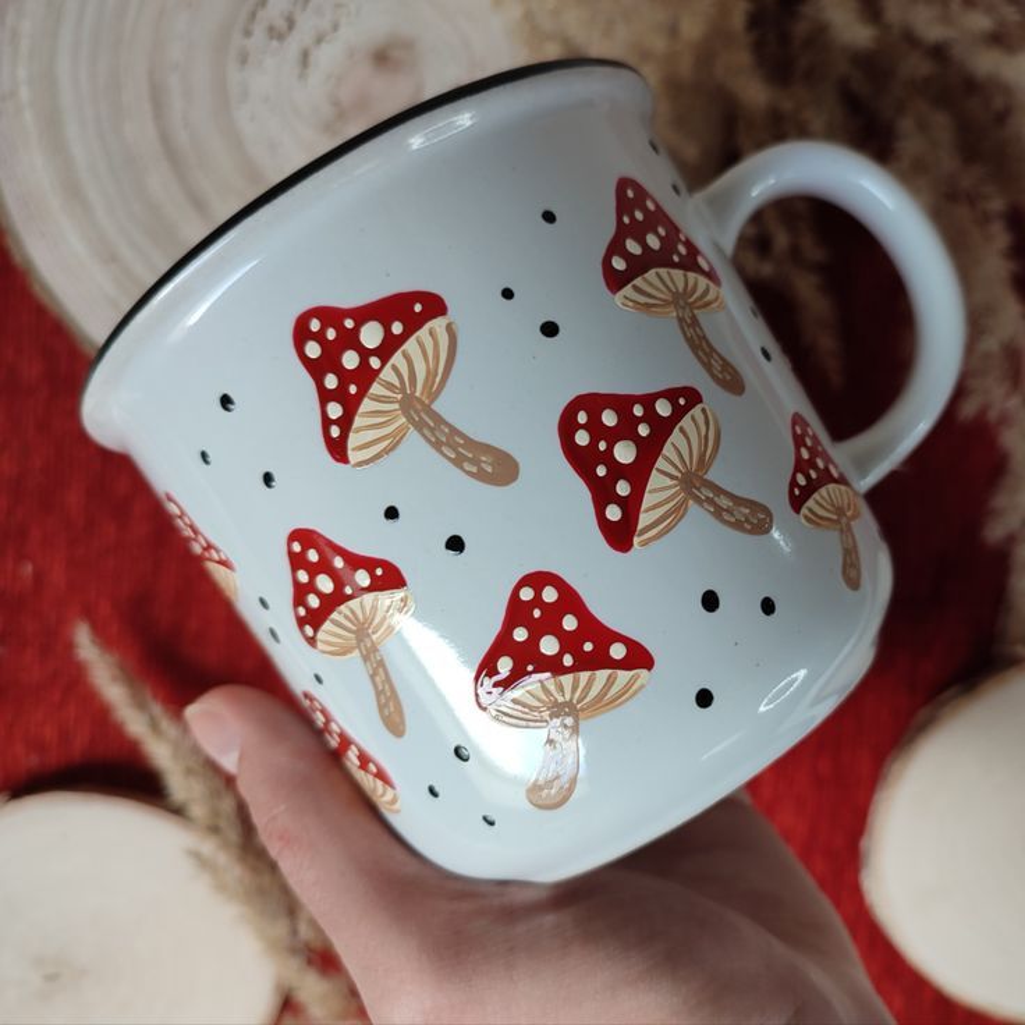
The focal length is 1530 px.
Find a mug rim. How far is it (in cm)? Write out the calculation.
Pixel: (326, 162)
Opposite edges: (80, 400), (623, 61)
Size in the image = √((623 - 80)² + (400 - 61)²) = 640 px
Real size ≈ 8.2 cm
Depth = focal length · real size / size in the image = 1530 · 8.2 / 640 = 19.6 cm
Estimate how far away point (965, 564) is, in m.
0.33
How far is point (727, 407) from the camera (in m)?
0.21
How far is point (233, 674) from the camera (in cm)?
32.1
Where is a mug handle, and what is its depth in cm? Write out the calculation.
Pixel: (901, 248)
Opposite edges: (790, 142), (940, 412)
Size in the image = √((940 - 790)² + (412 - 142)²) = 309 px
Real size ≈ 4.6 cm
Depth = focal length · real size / size in the image = 1530 · 4.6 / 309 = 22.8 cm
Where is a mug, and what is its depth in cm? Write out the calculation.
Pixel: (529, 464)
Opposite edges: (286, 185), (773, 756)
Size in the image = √((773 - 286)² + (756 - 185)²) = 750 px
Real size ≈ 9.9 cm
Depth = focal length · real size / size in the image = 1530 · 9.9 / 750 = 20.2 cm
